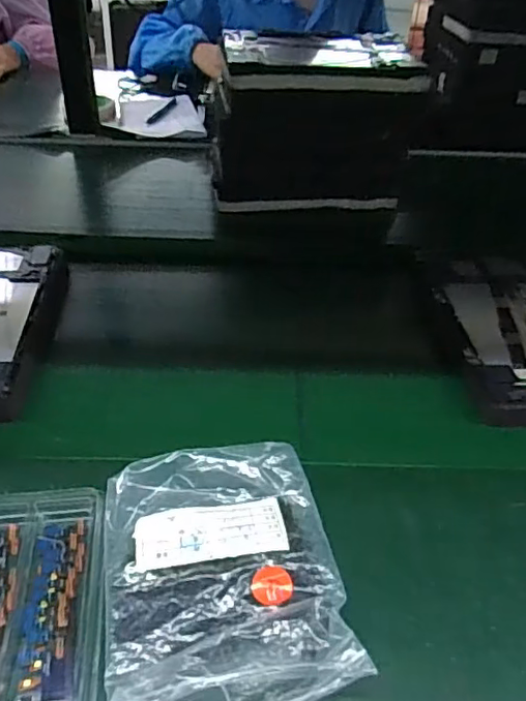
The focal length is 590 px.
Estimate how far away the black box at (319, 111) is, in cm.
79.8
